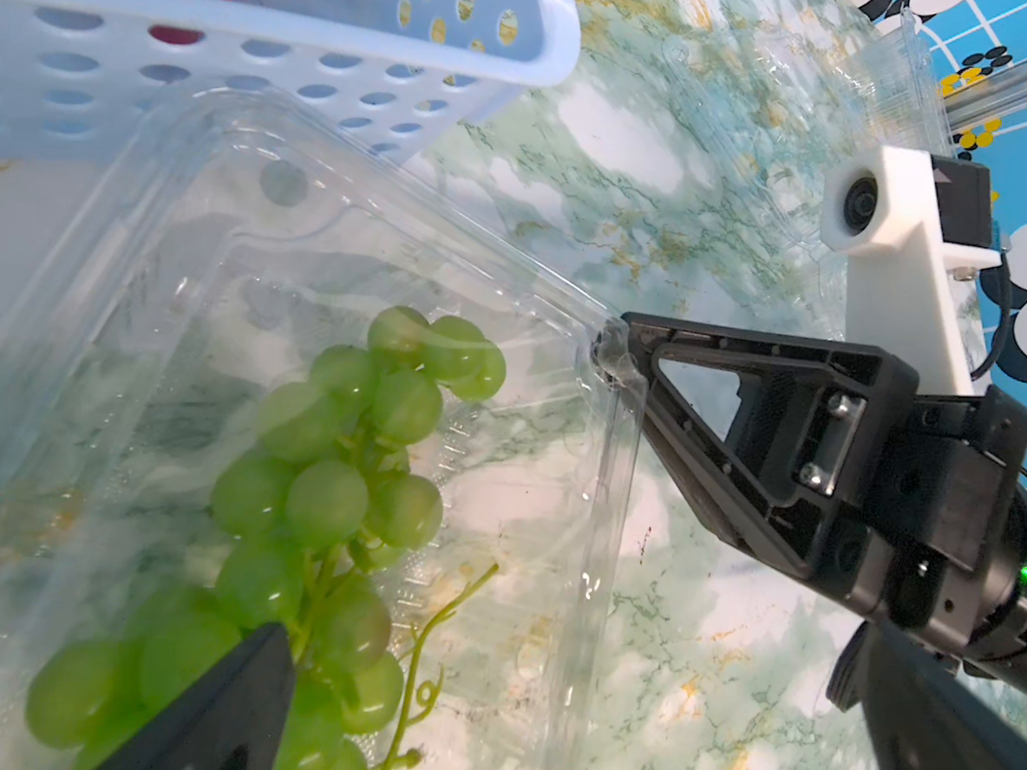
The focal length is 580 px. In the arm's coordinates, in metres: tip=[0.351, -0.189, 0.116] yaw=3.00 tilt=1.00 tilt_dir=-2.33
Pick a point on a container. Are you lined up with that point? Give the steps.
Container: at (237, 250)
Spot straight below the gripper: (376, 605)
Offset right in the picture ≈ -0.037 m
Offset up in the picture ≈ 0.090 m
Picture right, in the arm's axes = (cos(yaw), sin(yaw)) = (cos(3.00), sin(3.00)) = (-0.990, 0.141)
Picture up, in the arm's axes = (-sin(yaw), cos(yaw)) = (-0.141, -0.990)
Move = offset right × picture right + offset up × picture up = -0.037 × (-0.990, 0.141) + 0.090 × (-0.141, -0.990) = (0.024, -0.094) m
Goal = tip + move = (0.351, -0.189) + (0.024, -0.094) = (0.375, -0.283) m
Distance to move = √(0.024² + (-0.094)²) = 0.097 m
Lined up (within 0.02 m)? 0.097 ≥ 0.02, so no
